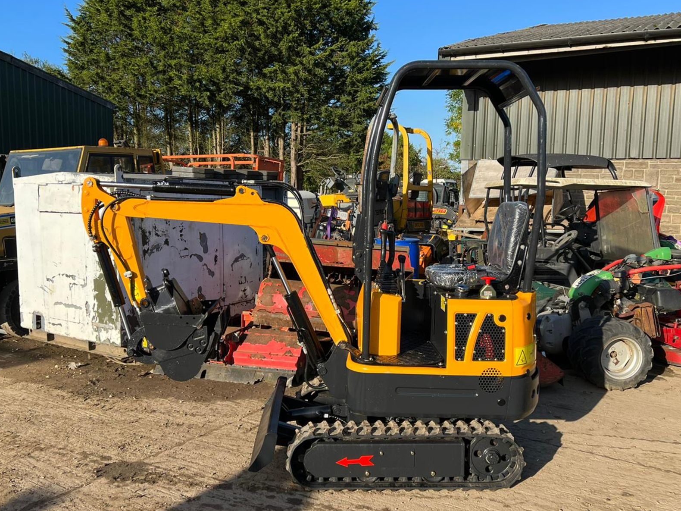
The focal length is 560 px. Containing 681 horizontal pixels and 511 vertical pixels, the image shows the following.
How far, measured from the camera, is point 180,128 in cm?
3053

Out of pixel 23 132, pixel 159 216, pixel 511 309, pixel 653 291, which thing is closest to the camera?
pixel 511 309

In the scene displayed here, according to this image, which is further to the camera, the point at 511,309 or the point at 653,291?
the point at 653,291

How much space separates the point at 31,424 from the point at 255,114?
24316mm

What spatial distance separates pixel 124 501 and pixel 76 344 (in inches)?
123

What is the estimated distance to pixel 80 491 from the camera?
3504mm

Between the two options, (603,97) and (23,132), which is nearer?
(603,97)

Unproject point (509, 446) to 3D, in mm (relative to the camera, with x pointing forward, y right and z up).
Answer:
(3559, 1069, -1204)

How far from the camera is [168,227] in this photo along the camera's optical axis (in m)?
5.96

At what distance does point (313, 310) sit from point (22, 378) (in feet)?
9.73

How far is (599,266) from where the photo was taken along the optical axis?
811cm

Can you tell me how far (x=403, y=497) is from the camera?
3.53m

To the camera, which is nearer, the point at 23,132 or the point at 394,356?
the point at 394,356

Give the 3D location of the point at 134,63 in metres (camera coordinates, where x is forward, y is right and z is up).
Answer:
(26.72, -9.98, 9.27)

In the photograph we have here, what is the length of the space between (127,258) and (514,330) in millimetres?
2777

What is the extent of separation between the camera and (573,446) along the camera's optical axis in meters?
4.26

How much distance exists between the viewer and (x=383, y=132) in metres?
3.24

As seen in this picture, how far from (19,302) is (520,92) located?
20.5ft

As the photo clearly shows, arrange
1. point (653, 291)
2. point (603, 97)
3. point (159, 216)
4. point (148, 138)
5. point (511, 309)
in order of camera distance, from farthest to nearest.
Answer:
1. point (148, 138)
2. point (603, 97)
3. point (653, 291)
4. point (159, 216)
5. point (511, 309)

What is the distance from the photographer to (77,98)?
19.2 meters

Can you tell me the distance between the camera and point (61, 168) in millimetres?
7903

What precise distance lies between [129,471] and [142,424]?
0.79m

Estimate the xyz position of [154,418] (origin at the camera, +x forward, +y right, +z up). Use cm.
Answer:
(463, -154, -135)
